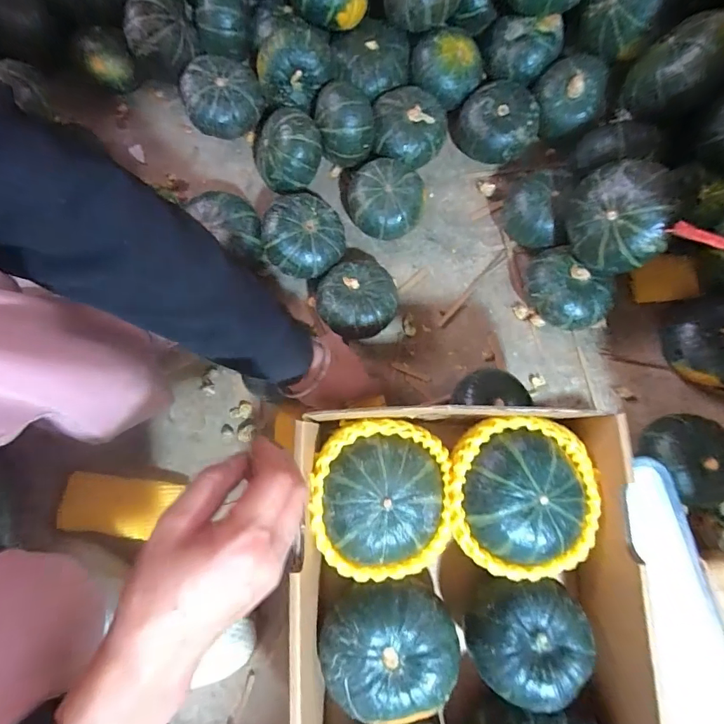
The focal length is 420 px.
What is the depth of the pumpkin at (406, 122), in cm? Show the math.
Endpoints: (413, 86), (413, 169)
Physical span ≈ 10.8 cm
Apparent span = 169 - 86 = 83 px
Distance = focal length × physical span / apparent span = 420 × 10.8 / 83 = 54.7 cm
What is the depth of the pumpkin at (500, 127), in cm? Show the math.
Endpoints: (450, 125), (539, 125)
Physical span ≈ 11.6 cm
Apparent span = 539 - 450 = 89 px
Distance = focal length × physical span / apparent span = 420 × 11.6 / 89 = 54.7 cm
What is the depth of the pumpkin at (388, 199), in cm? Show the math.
Endpoints: (383, 157), (383, 240)
Physical span ≈ 10.5 cm
Apparent span = 240 - 157 = 83 px
Distance = focal length × physical span / apparent span = 420 × 10.5 / 83 = 53.1 cm
